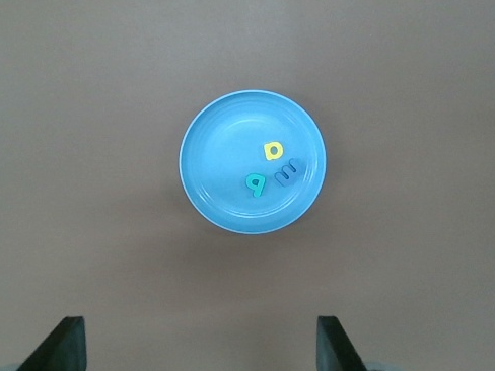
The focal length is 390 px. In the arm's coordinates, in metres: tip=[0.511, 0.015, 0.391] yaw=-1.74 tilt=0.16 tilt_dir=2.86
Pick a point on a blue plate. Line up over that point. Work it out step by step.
Blue plate: at (252, 154)
Spot straight below the gripper: (224, 153)
Error right in the image ≈ 0.037 m
Error up in the image ≈ -0.002 m
Image right, in the arm's axes = (cos(yaw), sin(yaw)) = (cos(-1.74), sin(-1.74)) = (-0.168, -0.986)
Image up, in the arm's axes = (-sin(yaw), cos(yaw)) = (0.986, -0.168)
Move = error right × image right + error up × image up = 0.037 × (-0.168, -0.986) + (-0.002) × (0.986, -0.168) = (-0.008, -0.036) m
New position = tip + move = (0.511, 0.015) + (-0.008, -0.036) = (0.503, -0.021) m
Distance to move = √((-0.008)² + (-0.036)²) = 0.037 m
Lined up already (within 0.02 m)? 0.037 ≥ 0.02, so no
